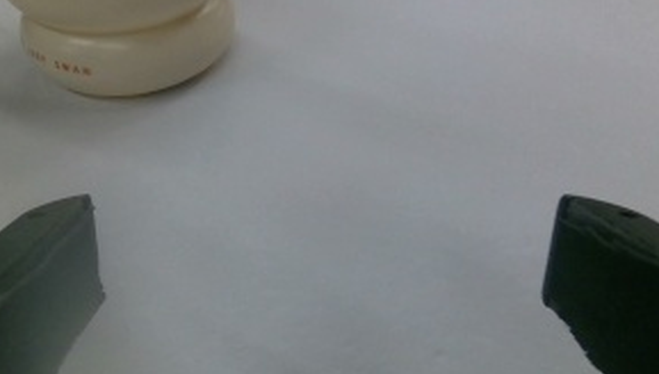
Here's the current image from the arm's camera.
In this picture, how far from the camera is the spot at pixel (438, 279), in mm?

163

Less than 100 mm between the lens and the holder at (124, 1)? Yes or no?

no

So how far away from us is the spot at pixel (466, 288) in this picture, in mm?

161

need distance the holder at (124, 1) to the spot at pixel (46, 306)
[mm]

153

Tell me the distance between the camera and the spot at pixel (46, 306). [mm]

67

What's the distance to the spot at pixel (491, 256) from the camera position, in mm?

170

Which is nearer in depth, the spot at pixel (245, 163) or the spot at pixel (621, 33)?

spot at pixel (245, 163)

